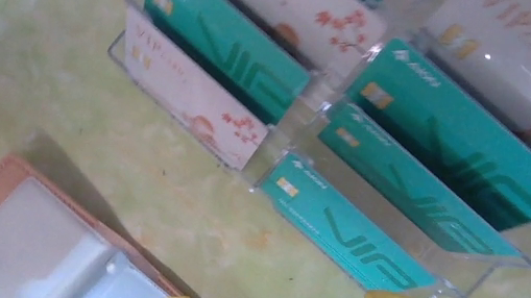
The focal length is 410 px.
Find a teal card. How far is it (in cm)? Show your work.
Pixel: (305, 198)
Opposite edges: (273, 170), (406, 289)
Size in the image = sqrt((406 - 273)^2 + (289 - 170)^2) = 178 px
Actual size: about 8.5 cm
Distance from the camera = focal length * actual size / size in the image = 410 * 8.5 / 178 = 19.6 cm
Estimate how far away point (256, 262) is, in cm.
22.5
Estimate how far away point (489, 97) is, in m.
0.143
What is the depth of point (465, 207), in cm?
15.0
